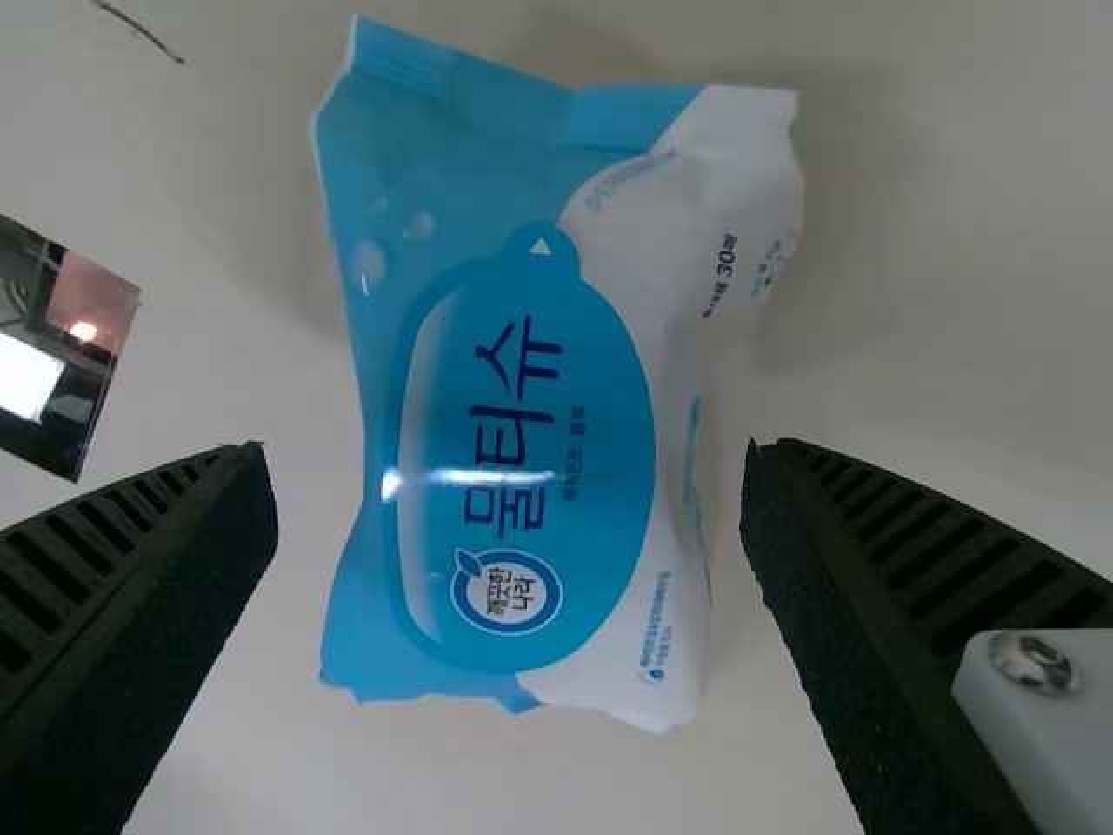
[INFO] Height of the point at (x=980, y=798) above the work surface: 4.7 inches
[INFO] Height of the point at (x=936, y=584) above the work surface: 3.7 inches
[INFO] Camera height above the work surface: 6.5 inches
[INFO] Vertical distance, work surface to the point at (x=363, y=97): 1.6 inches
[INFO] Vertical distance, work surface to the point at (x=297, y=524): 0.0 inches
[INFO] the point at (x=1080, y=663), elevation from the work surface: 4.3 inches
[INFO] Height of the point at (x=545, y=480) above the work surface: 2.2 inches
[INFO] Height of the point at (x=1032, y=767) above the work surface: 4.7 inches
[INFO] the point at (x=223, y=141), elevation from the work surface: 0.0 inches
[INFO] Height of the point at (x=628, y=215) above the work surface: 1.8 inches
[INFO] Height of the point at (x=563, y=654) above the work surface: 2.0 inches
